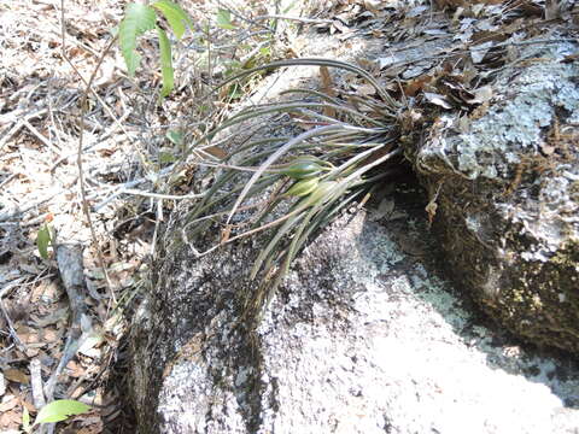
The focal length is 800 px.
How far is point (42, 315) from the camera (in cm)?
131.8
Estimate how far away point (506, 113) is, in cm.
89.7
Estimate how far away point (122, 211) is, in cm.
143.7
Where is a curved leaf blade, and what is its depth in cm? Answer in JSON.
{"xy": [60, 410], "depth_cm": 105.6}
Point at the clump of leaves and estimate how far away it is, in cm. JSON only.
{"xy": [296, 170], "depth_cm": 95.0}
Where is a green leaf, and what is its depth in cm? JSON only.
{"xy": [165, 63], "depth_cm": 94.6}
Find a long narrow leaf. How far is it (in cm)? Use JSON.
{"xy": [275, 158], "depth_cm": 92.2}
